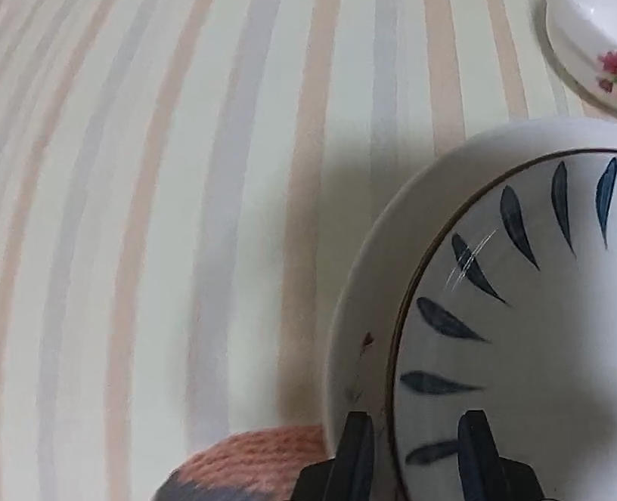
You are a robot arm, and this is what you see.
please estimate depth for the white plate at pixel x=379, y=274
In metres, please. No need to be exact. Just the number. 0.14
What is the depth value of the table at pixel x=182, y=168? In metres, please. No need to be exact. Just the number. 0.25
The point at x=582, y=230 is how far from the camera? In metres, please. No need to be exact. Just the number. 0.16
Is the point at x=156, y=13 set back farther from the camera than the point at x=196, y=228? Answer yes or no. yes
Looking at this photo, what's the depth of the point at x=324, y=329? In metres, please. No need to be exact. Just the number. 0.21
